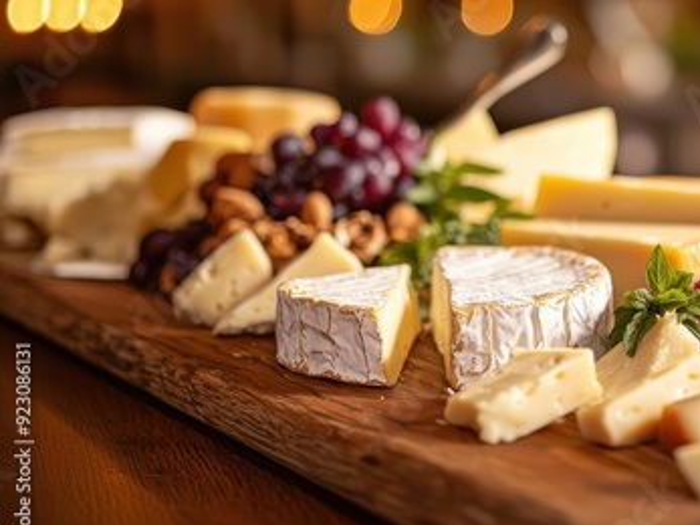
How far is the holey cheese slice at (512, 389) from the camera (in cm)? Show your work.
Edge pixels: (449, 423), (592, 351)
Physical span ≈ 6.0 cm
Span in pixels = √((592 - 449)² + (423 - 351)²) = 160 px
Focal length ≈ 1740 px
Depth = focal length × physical span / span in pixels = 1740 × 6.0 / 160 = 65.2 cm
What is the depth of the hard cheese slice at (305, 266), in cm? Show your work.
Edge pixels: (217, 335), (344, 246)
Physical span ≈ 7.6 cm
Span in pixels = √((344 - 217)² + (335 - 246)²) = 155 px
Depth = focal length × physical span / span in pixels = 1740 × 7.6 / 155 = 85.3 cm
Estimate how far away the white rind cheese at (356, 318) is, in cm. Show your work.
Edge pixels: (275, 327), (420, 327)
Physical span ≈ 6.1 cm
Span in pixels = 420 - 275 = 145 px
Depth = focal length × physical span / span in pixels = 1740 × 6.1 / 145 = 73.2 cm
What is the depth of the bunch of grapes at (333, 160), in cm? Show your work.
Edge pixels: (261, 202), (426, 136)
Physical span ≈ 9.9 cm
Span in pixels = √((426 - 261)² + (202 - 136)²) = 178 px
Depth = focal length × physical span / span in pixels = 1740 × 9.9 / 178 = 96.8 cm
